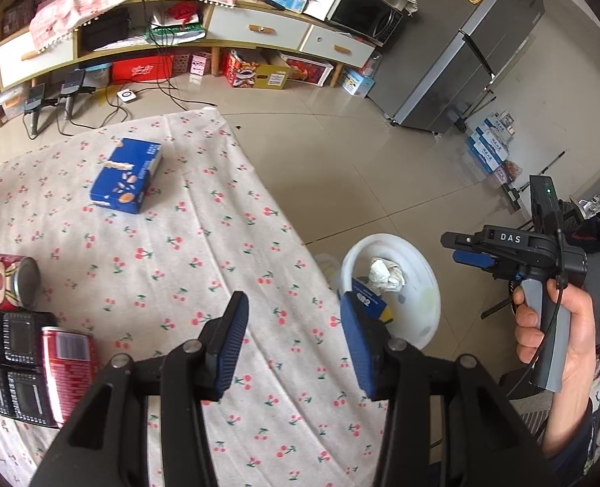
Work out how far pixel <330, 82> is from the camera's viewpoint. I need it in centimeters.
132.3
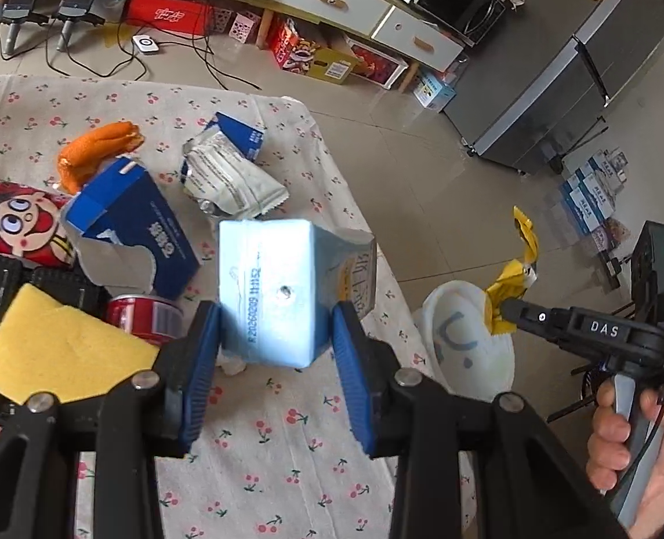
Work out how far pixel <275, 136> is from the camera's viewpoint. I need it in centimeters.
39.0
